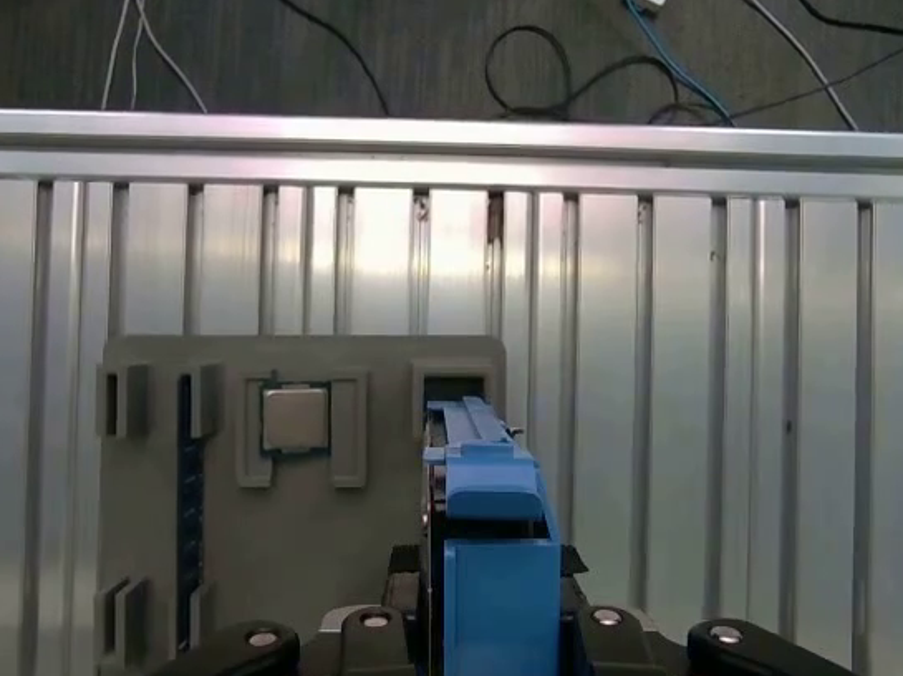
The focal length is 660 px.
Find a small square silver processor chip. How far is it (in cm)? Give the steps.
Position in the image: (295, 415)
Endpoints: (262, 419), (328, 419)
Size in pixels = 328 - 262 = 66 px
Physical size ≈ 3.2 cm
Depth = focal length · physical size / size in pixels = 660 · 3.2 / 66 = 32.0 cm
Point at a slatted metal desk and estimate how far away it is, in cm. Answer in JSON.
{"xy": [739, 415], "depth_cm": 34.8}
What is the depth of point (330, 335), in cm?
33.9
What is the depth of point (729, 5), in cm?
120.3
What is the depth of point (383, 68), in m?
1.193
